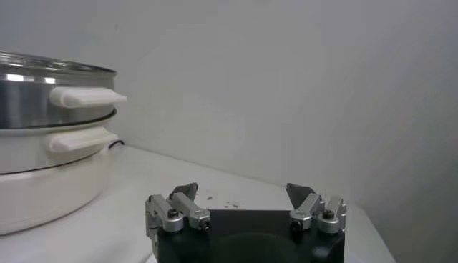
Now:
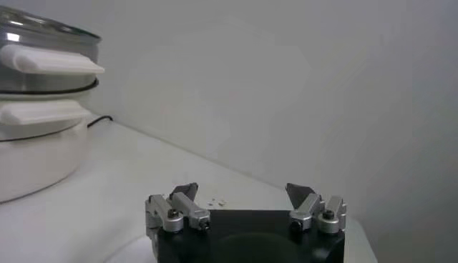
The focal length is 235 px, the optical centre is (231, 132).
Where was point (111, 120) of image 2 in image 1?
[123, 144]
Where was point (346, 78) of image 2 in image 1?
[333, 81]
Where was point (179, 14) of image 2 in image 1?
[178, 42]
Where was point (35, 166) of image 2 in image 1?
[74, 188]
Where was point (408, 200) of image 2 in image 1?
[404, 184]
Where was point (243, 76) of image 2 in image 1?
[241, 90]
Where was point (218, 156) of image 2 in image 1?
[226, 166]
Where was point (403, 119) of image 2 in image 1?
[388, 112]
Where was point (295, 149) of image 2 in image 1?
[296, 150]
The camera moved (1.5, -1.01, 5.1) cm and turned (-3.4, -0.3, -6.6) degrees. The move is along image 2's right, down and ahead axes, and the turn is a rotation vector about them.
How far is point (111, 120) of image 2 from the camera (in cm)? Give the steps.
Same point in image 1: (123, 144)
Lens distortion: small
Corrected for the turn = (123, 144) rotated by (3.4, 0.3, 6.6) degrees = (125, 118)
Parallax in x = 125 - 111 = 14 px
Pixels from centre = 125 - 231 = -106 px
Depth = (focal length × move right - pixels from centre × move ahead) / parallax = (235 × 1.5 - (-106) × 5.1) / 14 = (352.5 - (-540.6)) / 14 = 893.1 / 14 = 63.8 cm
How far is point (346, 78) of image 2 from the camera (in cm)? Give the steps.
Same point in image 1: (333, 81)
Lens distortion: small
Corrected for the turn = (333, 81) rotated by (3.4, 0.3, 6.6) degrees = (342, 78)
Parallax in x = 342 - 346 = -4 px, too small to triangulate
Estimated depth ≈ 46.3 cm
